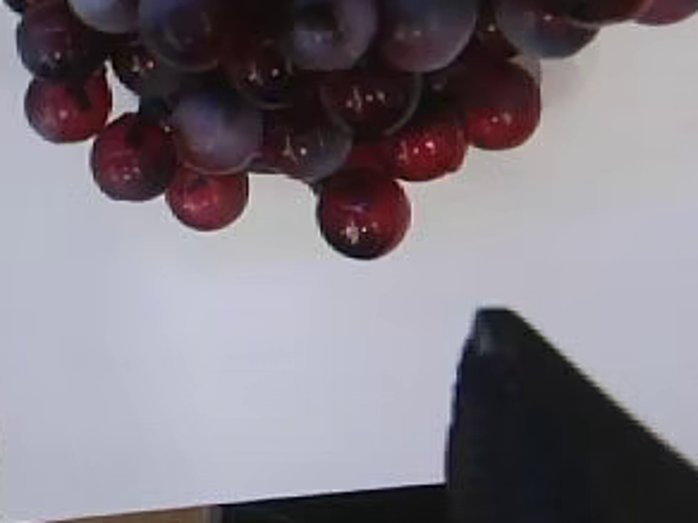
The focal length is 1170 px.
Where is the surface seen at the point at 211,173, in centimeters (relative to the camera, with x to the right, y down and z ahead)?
(-2.7, -1.7, 22.8)

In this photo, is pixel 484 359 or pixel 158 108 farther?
pixel 158 108

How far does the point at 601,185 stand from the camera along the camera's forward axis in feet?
0.83

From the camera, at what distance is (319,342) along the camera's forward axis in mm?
289

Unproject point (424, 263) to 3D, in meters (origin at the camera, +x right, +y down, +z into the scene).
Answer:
(0.017, 0.000, 0.271)

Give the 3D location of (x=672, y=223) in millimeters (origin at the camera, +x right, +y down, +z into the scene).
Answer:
(66, -9, 252)

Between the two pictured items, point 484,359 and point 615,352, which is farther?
point 615,352

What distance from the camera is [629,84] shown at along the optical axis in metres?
0.24

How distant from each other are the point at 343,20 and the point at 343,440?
143 millimetres

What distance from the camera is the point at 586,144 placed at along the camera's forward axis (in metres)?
0.25

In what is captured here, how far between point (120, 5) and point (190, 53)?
0.02m

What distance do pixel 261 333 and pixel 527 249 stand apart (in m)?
0.07

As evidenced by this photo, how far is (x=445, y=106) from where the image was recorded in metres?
0.23

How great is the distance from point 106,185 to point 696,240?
12.2cm

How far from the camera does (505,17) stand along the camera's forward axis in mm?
198

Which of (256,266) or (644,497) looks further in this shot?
(256,266)

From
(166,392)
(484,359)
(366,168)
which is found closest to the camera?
(484,359)

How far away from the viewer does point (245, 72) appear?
0.20 meters

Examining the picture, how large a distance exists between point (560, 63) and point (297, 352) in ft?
0.32

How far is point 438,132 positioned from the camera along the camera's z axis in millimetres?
228

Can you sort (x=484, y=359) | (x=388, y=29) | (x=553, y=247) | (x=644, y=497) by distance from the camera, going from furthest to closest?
(x=553, y=247) > (x=388, y=29) > (x=484, y=359) > (x=644, y=497)

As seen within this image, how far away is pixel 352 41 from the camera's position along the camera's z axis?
0.18m

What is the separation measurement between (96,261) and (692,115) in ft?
0.48
